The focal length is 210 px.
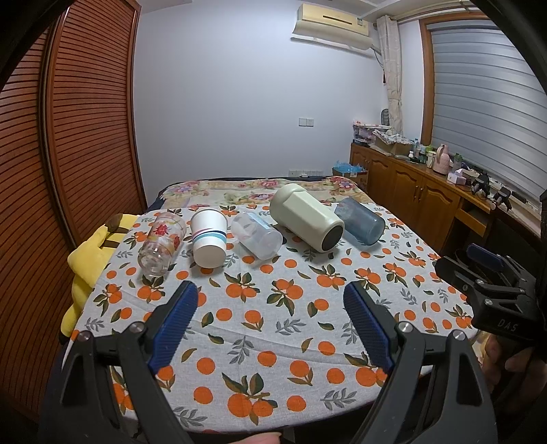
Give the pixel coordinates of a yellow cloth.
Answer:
(89, 259)

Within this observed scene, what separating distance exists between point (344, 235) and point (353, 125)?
230.6 cm

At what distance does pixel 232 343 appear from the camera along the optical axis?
0.704 ft

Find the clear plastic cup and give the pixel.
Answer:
(256, 237)

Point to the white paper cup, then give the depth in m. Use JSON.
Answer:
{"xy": [208, 237], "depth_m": 0.312}

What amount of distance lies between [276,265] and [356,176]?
194.9 cm

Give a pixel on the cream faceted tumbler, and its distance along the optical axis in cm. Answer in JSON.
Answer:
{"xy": [304, 218], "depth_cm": 36.3}

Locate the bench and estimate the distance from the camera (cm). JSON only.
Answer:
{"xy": [274, 341], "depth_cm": 22.1}

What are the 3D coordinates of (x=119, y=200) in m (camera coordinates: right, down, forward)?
(-0.822, -0.139, 0.917)

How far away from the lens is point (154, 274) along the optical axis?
0.972ft

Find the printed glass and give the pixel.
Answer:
(160,244)

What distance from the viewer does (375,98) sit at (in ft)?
6.642

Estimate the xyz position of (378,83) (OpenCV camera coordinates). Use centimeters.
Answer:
(134.0, -179.2, 191.6)

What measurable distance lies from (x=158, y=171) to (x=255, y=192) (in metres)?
1.460

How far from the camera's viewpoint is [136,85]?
5.008 ft

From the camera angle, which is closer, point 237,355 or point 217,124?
point 237,355

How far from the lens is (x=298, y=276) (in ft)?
1.059

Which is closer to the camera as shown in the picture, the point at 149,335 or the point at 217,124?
the point at 149,335

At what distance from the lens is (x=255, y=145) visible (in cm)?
216.5

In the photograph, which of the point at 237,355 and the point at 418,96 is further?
the point at 418,96

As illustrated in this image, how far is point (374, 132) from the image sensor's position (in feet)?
5.788

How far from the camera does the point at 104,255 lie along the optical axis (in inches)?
17.29

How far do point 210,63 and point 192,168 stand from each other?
1.194 meters
